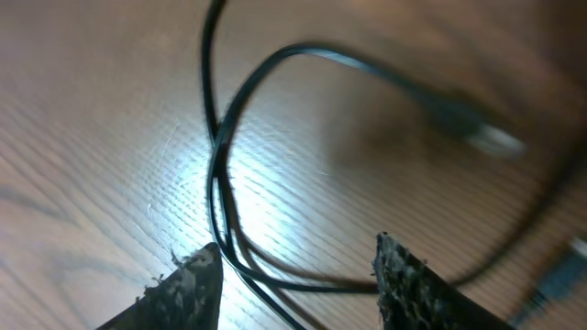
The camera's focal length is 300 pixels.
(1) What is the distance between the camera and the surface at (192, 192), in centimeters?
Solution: 16.4 cm
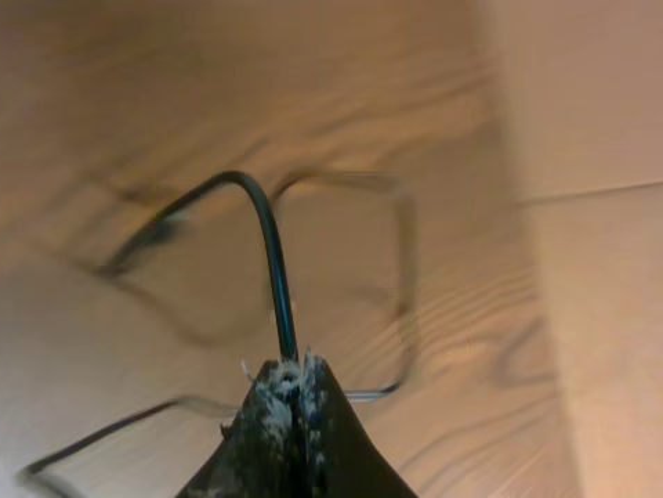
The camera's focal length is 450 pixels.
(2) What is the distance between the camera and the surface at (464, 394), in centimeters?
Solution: 40.5 cm
